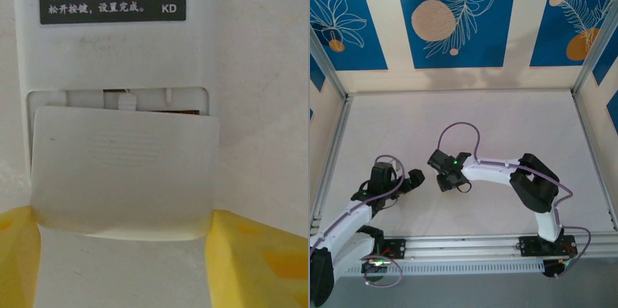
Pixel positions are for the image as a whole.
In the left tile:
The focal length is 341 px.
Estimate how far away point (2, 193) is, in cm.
11.5
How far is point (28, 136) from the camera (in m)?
0.094
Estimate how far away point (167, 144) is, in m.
0.087
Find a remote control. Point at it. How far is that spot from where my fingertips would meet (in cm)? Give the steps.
Where the fingertips would meet: pixel (124, 227), depth ~ 9.4 cm
Remote control: pixel (113, 58), depth ~ 8.7 cm
Ahead = object depth - fingertip depth = 8.7 - 9.4 = -0.7 cm
Right of the fingertips ~ -0.3 cm
Down from the fingertips ~ -4.6 cm
Total distance = sqrt(ahead**2 + right**2 + down**2) = sqrt((-0.7)**2 + (-0.3)**2 + (-4.6)**2) = 4.7 cm
